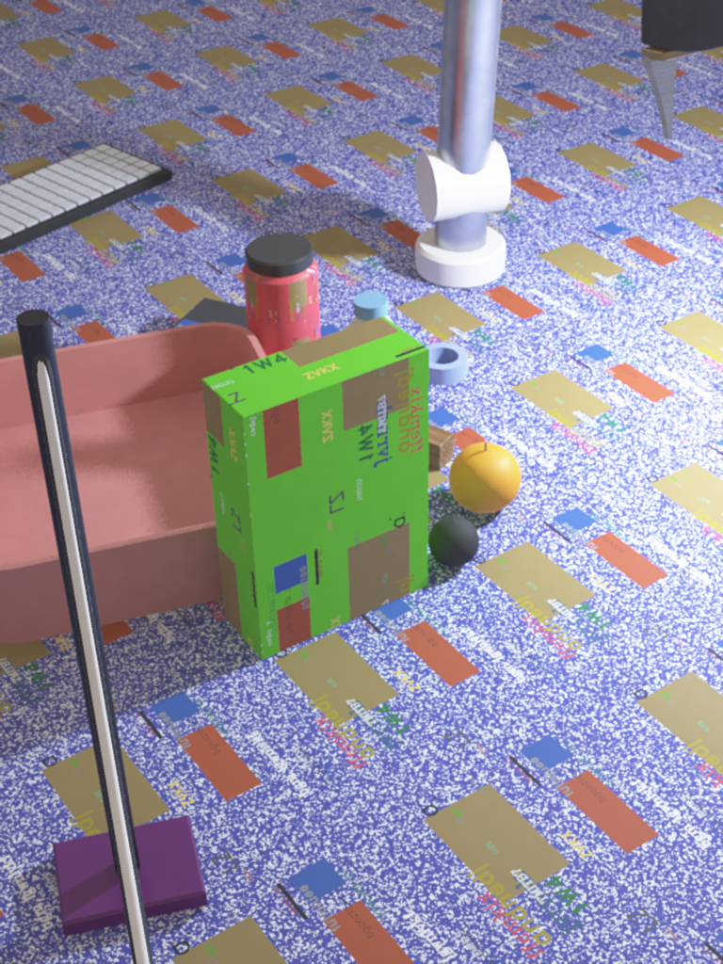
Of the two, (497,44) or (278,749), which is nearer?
(278,749)

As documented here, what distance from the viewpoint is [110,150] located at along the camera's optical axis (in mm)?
1926

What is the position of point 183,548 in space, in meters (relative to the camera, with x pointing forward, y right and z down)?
(1.200, -0.142, 0.053)

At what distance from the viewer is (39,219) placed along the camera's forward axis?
69.79 inches

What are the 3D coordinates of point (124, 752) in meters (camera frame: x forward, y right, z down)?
(1.105, -0.173, 0.198)

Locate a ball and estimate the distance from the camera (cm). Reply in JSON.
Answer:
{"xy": [454, 541], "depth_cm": 124.0}

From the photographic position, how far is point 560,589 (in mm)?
1242

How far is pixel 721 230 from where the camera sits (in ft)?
5.739

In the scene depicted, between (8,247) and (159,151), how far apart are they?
1.009ft

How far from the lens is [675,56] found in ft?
3.427

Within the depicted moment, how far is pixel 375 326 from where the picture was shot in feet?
3.743

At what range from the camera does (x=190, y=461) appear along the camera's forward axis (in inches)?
54.89

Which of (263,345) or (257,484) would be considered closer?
(257,484)

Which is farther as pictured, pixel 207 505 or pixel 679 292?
pixel 679 292

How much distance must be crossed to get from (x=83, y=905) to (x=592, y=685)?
0.413 metres

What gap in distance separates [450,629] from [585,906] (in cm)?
28.1

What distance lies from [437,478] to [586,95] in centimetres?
91.8

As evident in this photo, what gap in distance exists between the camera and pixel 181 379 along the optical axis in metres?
1.475
